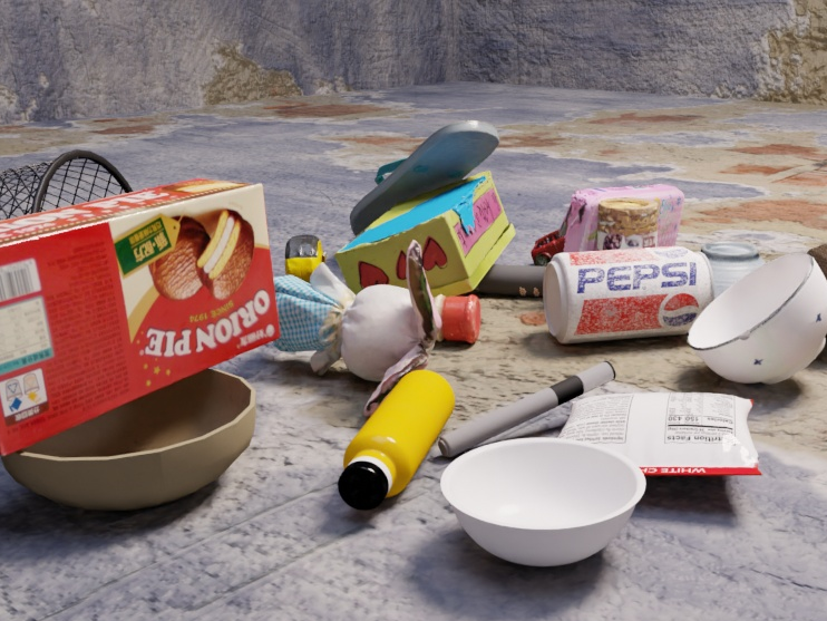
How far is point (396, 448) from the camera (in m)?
0.628
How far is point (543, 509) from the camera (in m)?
0.539
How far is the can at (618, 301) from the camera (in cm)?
89.2
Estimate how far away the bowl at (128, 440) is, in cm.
63.4
